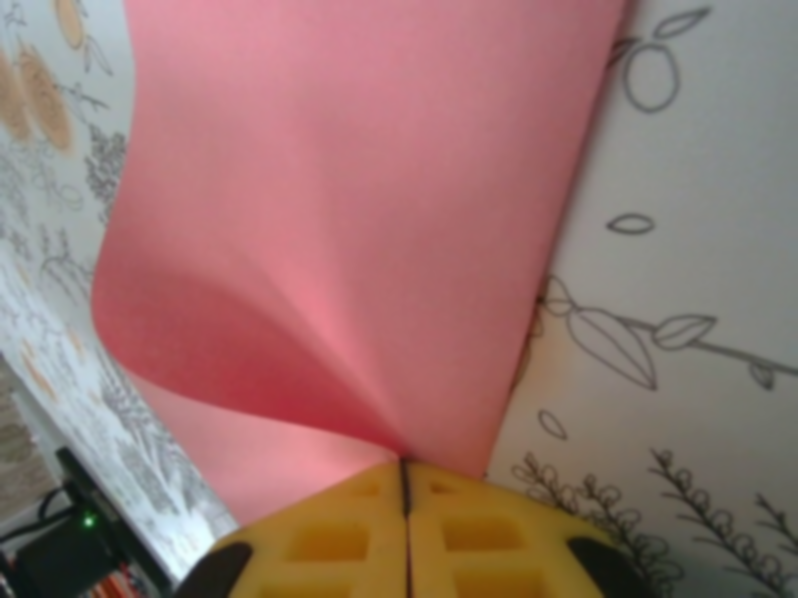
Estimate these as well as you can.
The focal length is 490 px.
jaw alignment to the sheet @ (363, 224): 1cm to the left, then 5cm up.
